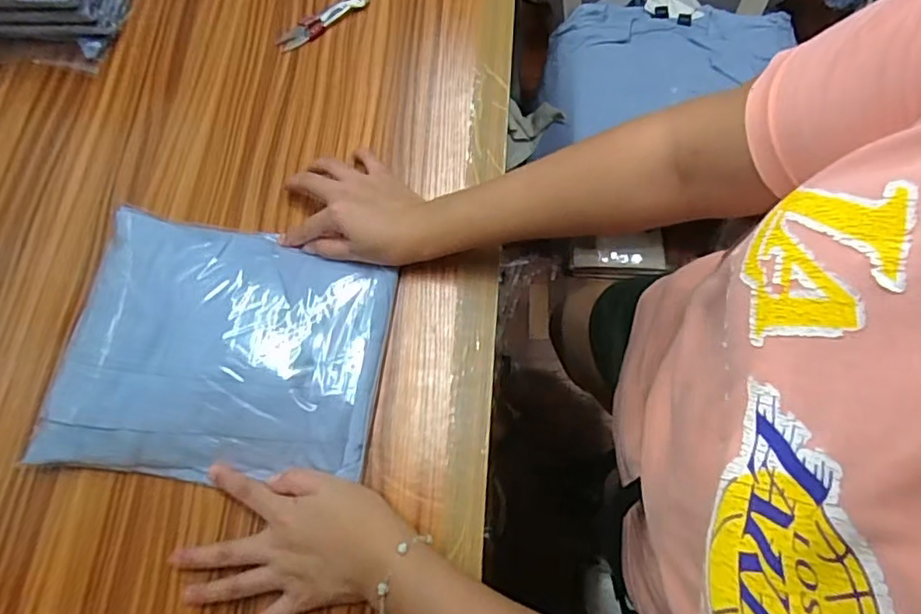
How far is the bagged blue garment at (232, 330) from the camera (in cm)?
47.5
